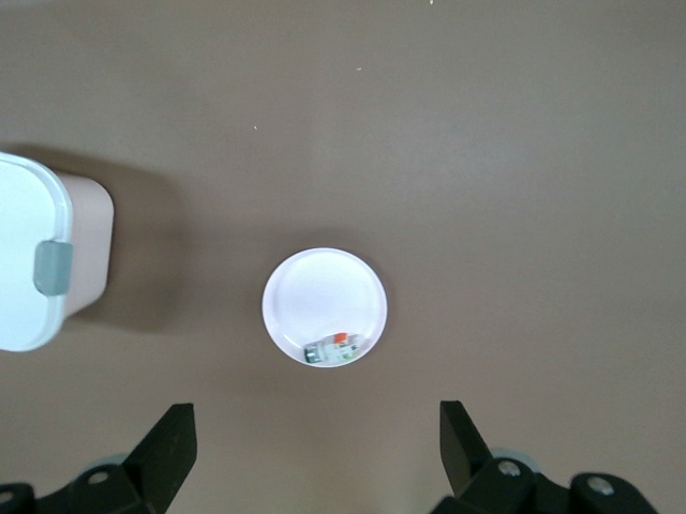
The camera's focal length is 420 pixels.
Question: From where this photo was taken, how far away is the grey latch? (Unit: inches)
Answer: The grey latch sits about 18.8 in away.

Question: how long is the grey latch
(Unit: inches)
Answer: It's 2.6 in long.

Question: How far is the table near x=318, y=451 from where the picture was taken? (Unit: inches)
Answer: I'd estimate 26.7 in.

